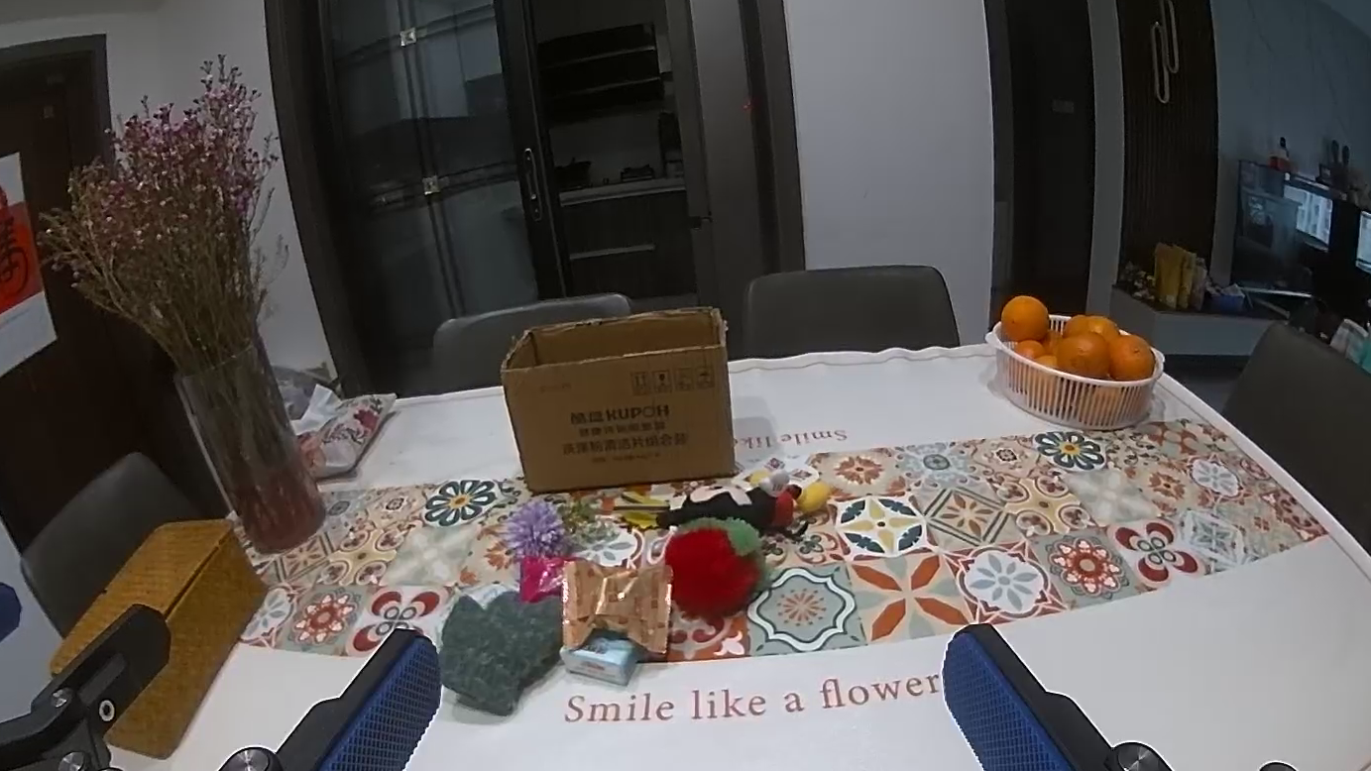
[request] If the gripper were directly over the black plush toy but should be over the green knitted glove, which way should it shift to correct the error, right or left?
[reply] left
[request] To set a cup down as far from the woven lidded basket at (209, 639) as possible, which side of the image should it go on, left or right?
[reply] right
